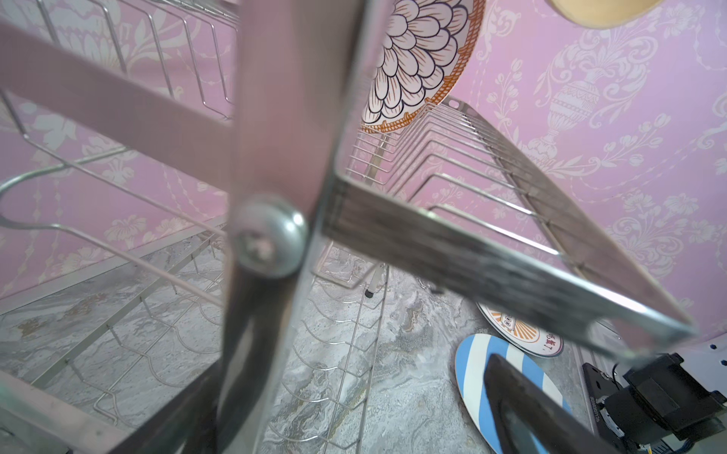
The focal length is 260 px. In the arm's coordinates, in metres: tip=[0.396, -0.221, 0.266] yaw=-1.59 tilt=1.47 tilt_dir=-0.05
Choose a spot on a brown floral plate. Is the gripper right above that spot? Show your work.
Brown floral plate: at (417, 59)
Where the gripper would land: below the picture
Offset right in the picture ≈ 0.026 m
Offset up in the picture ≈ 0.235 m
Picture right, in the arm's axes = (cos(yaw), sin(yaw)) = (cos(-1.59), sin(-1.59)) = (-0.019, -1.000)
Picture up, in the arm's axes = (-sin(yaw), cos(yaw)) = (1.000, -0.019)
Move = offset right × picture right + offset up × picture up = 0.026 × (-0.019, -1.000) + 0.235 × (1.000, -0.019) = (0.235, -0.030) m
New position = tip + move = (0.396, -0.221) + (0.235, -0.030) = (0.631, -0.251) m
Distance to move = √(0.235² + (-0.030)²) = 0.237 m
Lined up (within 0.02 m)? 0.237 ≥ 0.02, so no
